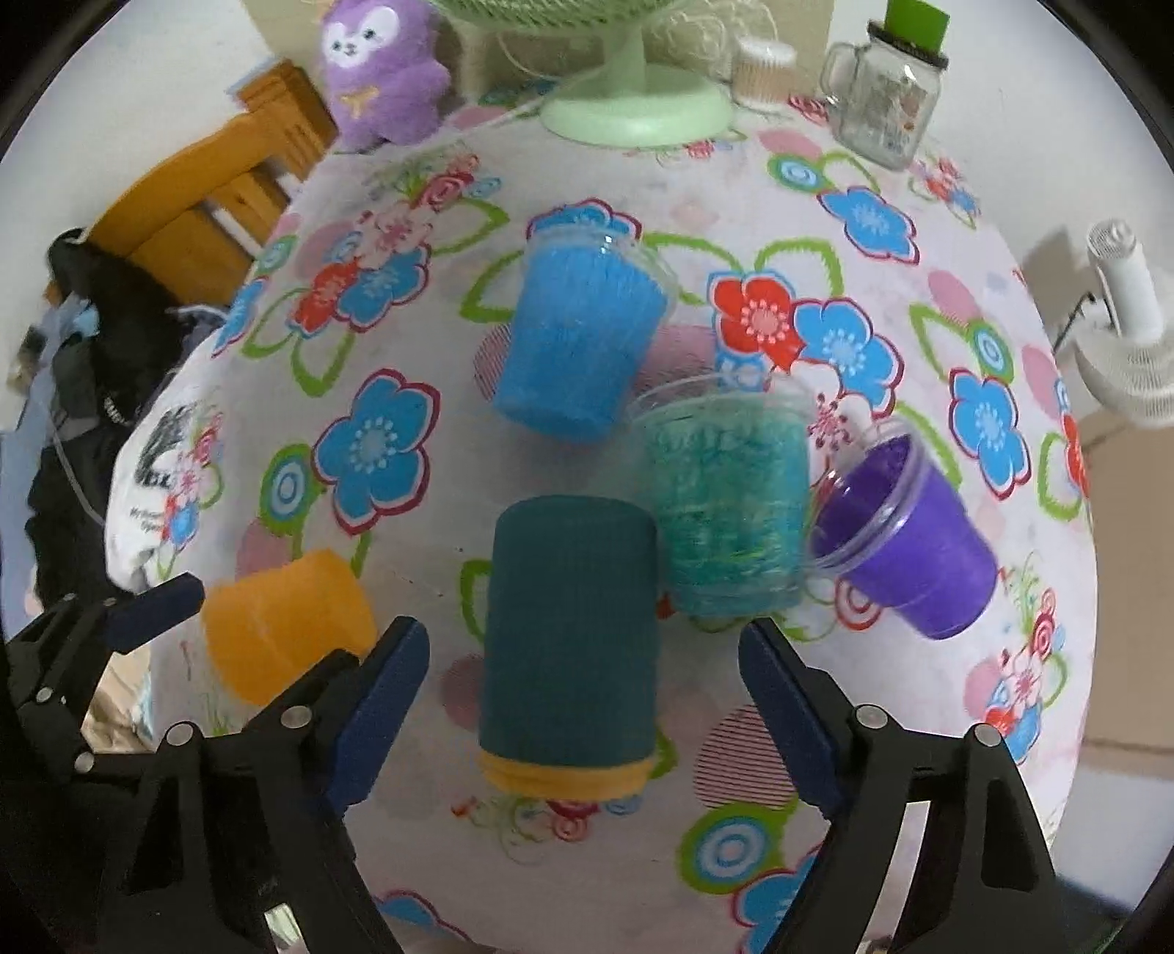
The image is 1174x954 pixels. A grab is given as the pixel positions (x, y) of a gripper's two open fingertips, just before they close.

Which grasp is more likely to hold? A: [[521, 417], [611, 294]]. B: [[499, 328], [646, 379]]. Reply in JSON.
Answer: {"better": "B", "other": "finger_hits_object"}

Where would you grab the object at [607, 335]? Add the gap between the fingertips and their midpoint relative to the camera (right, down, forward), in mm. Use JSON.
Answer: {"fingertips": [[494, 327], [663, 360]], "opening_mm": 80, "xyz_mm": [-4, -70, 189]}

